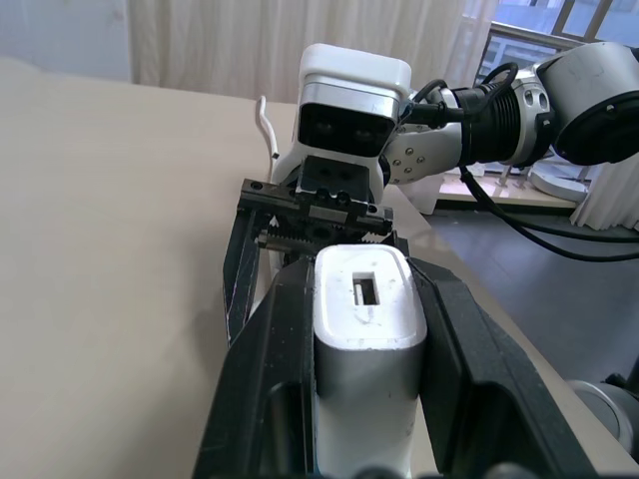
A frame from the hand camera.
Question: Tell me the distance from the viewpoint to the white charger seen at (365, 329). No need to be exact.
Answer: 7 centimetres

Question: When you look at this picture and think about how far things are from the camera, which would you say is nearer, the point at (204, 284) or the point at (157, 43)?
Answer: the point at (204, 284)

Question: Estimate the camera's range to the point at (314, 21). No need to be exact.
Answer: 118 centimetres

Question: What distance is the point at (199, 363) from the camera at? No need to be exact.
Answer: 18 centimetres

